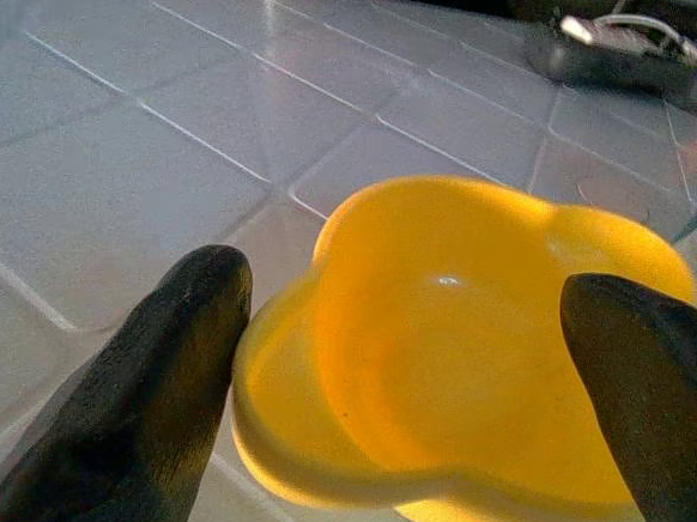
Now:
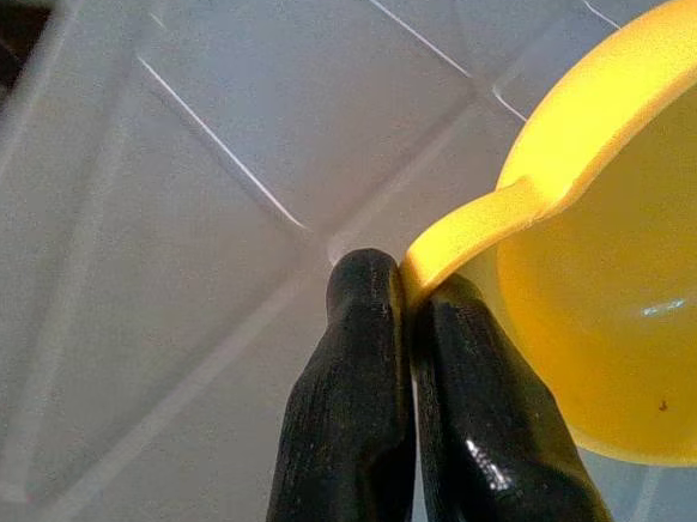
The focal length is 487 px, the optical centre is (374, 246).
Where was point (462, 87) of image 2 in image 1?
[259, 192]
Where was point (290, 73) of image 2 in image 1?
[90, 193]
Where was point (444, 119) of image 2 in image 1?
[240, 218]
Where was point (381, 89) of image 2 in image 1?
[181, 199]
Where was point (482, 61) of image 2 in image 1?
[279, 170]
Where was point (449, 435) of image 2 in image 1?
on the gripper
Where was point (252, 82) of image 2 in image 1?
[48, 203]
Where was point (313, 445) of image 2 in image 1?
on the gripper
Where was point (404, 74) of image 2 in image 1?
[204, 186]
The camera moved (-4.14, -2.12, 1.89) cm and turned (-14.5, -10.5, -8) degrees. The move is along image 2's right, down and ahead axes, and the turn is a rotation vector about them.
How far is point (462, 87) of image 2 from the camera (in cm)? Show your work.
Match in image 1: (259, 192)
Lens distortion: small
With the camera's turn undone = (259, 192) rotated by (14.5, 10.5, 8) degrees = (364, 54)
Shift in x = 364 - 462 = -98 px
Pixels from centre = 364 - 374 = -10 px
Depth = (focal length * move right - pixels from centre * move ahead) / shift = (487 * (-4.14) - (-10) * 1.89) / (-98) = (-2016.18 - (-18.9)) / (-98) = -1997.28 / (-98) = 20.4 cm
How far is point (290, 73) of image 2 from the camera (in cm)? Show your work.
Match in image 1: (90, 193)
Lens distortion: small
With the camera's turn undone = (90, 193) rotated by (14.5, 10.5, 8) degrees = (203, 39)
Shift in x = 203 - 290 = -87 px
Pixels from centre = 203 - 374 = -171 px
Depth = (focal length * move right - pixels from centre * move ahead) / shift = (487 * (-4.14) - (-171) * 1.89) / (-87) = (-2016.18 - (-323.19)) / (-87) = -1692.99 / (-87) = 19.5 cm
